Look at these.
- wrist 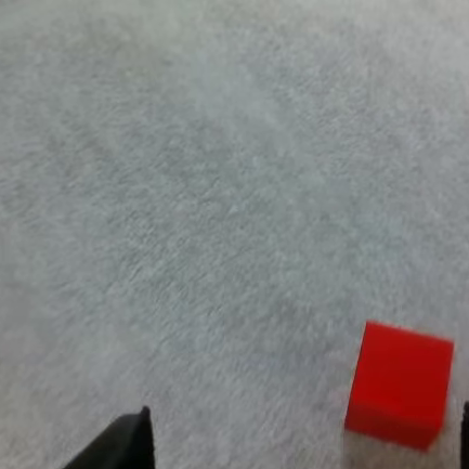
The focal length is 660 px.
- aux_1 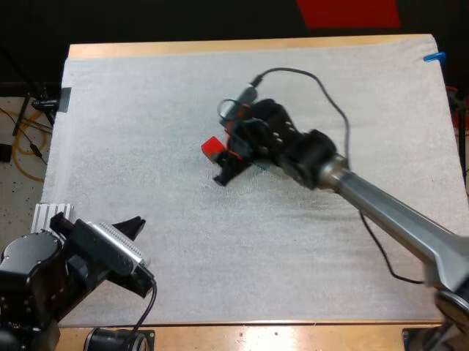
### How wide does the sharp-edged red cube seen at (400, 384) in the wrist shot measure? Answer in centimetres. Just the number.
4

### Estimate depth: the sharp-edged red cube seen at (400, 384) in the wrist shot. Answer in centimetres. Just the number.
28

